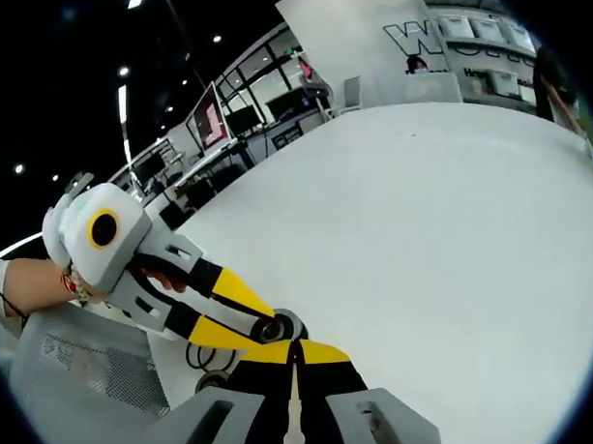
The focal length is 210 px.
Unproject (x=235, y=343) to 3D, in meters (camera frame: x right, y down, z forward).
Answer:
(-0.040, 0.078, 0.111)

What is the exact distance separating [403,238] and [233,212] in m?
0.330

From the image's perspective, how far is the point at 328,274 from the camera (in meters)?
0.179

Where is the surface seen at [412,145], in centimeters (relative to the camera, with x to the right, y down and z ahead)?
(22.6, -15.4, 33.6)

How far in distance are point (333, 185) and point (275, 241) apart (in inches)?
5.29

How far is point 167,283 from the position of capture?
18.3cm

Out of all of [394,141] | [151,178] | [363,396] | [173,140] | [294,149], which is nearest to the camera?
[363,396]

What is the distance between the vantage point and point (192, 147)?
4.229 meters

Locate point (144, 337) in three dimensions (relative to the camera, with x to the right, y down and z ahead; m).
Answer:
(-0.230, 0.167, 0.207)

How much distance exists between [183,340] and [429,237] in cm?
27.6

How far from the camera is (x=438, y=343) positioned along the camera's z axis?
8.9cm

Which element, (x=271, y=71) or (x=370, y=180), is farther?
(x=271, y=71)

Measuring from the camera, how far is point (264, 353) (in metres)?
0.082

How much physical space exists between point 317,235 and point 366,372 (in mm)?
156

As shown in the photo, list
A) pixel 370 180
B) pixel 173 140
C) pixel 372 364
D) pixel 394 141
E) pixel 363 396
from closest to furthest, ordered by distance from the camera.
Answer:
pixel 363 396 → pixel 372 364 → pixel 370 180 → pixel 394 141 → pixel 173 140

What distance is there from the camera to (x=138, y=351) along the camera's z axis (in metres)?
0.174

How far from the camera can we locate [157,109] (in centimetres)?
293.1

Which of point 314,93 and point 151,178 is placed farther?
point 151,178

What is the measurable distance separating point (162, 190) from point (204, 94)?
10.136ft

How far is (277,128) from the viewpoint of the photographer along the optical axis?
1.958 m

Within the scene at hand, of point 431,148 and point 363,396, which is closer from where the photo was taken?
point 363,396

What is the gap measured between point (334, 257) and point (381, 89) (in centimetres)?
218.2

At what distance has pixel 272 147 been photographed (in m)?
1.997
